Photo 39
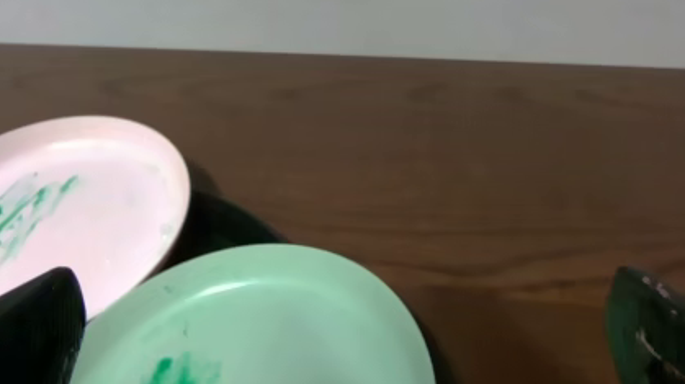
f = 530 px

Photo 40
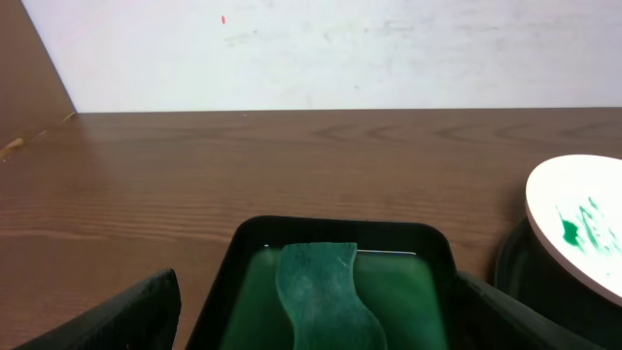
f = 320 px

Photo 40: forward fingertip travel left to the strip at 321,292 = 108mm
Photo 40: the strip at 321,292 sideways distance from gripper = Right by 8mm
